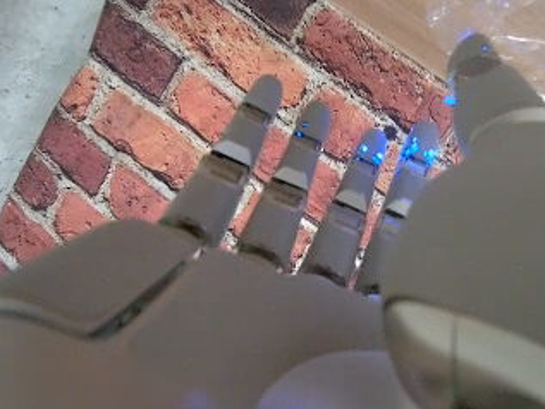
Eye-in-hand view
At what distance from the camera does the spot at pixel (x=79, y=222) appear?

Looks like 53.5 centimeters.

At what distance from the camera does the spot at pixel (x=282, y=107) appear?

Looks like 43.2 centimeters.

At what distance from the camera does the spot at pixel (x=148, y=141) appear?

Looks like 49.0 centimeters.

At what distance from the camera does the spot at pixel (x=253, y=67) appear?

Looks like 44.1 centimeters.

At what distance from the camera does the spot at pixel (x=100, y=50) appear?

Looks like 48.9 centimeters.

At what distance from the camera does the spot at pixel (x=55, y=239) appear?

Looks like 55.2 centimeters.

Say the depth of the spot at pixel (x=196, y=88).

Looks like 46.4 centimeters.

